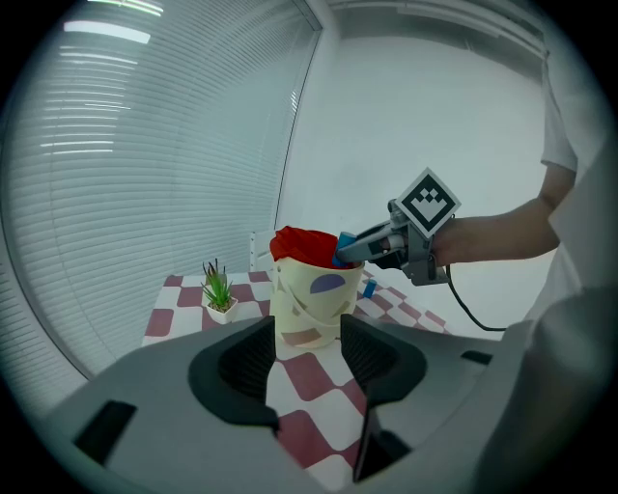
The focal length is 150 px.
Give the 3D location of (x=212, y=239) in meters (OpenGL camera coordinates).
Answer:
(-0.403, 0.033, -0.542)

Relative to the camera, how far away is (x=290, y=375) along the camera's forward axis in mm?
202

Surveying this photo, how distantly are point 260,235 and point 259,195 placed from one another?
20.7 centimetres

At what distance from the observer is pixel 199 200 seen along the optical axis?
0.44m

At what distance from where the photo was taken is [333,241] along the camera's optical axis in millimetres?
353

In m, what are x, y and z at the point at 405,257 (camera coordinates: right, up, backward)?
(0.150, -0.015, -0.206)

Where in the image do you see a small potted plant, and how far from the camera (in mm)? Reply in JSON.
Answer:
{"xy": [218, 291], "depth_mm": 257}

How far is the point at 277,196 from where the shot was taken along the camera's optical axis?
2.558 ft

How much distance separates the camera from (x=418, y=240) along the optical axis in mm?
164

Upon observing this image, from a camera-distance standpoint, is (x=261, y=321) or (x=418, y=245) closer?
(x=261, y=321)

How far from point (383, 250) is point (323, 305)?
0.420ft

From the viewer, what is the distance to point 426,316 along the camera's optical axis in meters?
0.41

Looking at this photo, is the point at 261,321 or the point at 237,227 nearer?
the point at 261,321

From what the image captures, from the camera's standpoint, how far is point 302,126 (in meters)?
0.75

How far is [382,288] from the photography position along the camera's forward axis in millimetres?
561

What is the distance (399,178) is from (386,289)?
637mm

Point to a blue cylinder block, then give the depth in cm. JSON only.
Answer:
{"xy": [340, 259], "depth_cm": 24.0}

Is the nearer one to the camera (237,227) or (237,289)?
(237,289)

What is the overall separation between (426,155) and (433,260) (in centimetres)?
84.4
